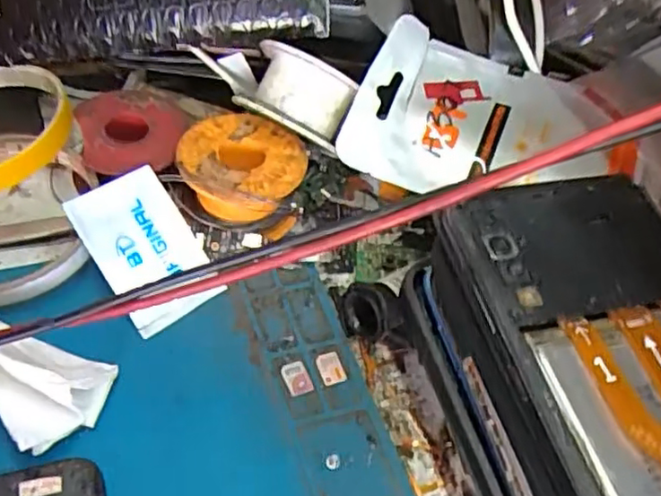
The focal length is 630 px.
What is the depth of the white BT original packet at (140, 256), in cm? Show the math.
Opposite edges: (105, 184), (187, 315)
Real size ≈ 6.2 cm
Apparent size = √((187 - 105)² + (315 - 184)²) = 155 px
Depth = focal length · real size / apparent size = 630 · 6.2 / 155 = 25.2 cm
